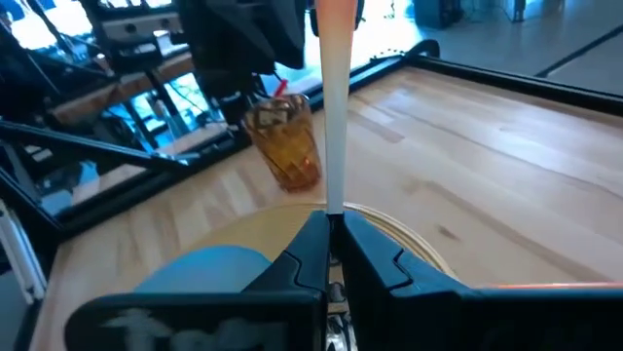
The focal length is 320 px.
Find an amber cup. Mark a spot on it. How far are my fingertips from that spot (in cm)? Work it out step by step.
Where the fingertips would meet: pixel (340, 227), depth: about 10.9 cm
Amber cup: pixel (271, 115), depth: about 42.4 cm
Forward = object depth - fingertip depth = 42.4 - 10.9 = 31.5 cm
Right of the fingertips: about -6.3 cm
Down from the fingertips: about -9.6 cm
Total distance = sqrt(forward^2 + right^2 + down^2) = sqrt(31.5^2 + (-6.3)^2 + (-9.6)^2) = 33.5 cm
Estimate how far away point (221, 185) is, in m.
0.506
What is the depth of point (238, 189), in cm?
48.3
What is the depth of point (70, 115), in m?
1.281
